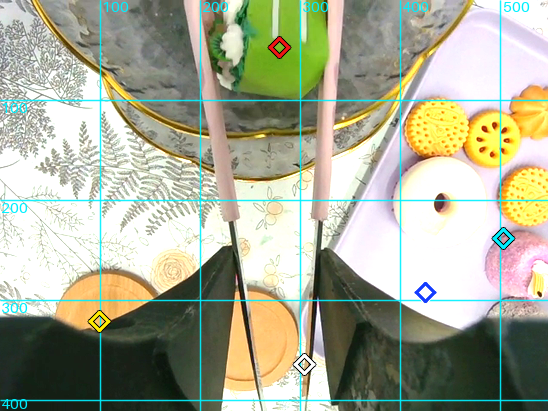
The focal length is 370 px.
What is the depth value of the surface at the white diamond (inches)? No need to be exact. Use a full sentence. The camera's distance to the surface at the white diamond comes out to 12 inches.
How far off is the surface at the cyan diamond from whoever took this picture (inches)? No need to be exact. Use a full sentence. Seen from the camera, the surface at the cyan diamond lies at a depth of 12 inches.
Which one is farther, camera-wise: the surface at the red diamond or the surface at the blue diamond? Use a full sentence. Measured from the camera, the farther of the surface at the red diamond and the surface at the blue diamond is the surface at the blue diamond.
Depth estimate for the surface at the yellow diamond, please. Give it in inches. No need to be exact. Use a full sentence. The range from the camera to the surface at the yellow diamond is 12 inches.
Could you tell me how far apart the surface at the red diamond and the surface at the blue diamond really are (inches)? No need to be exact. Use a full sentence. The 3D distance between the surface at the red diamond and the surface at the blue diamond comes to 10 inches.
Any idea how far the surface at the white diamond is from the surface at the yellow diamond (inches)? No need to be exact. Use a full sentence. From the surface at the white diamond to the surface at the yellow diamond it is 7 inches.
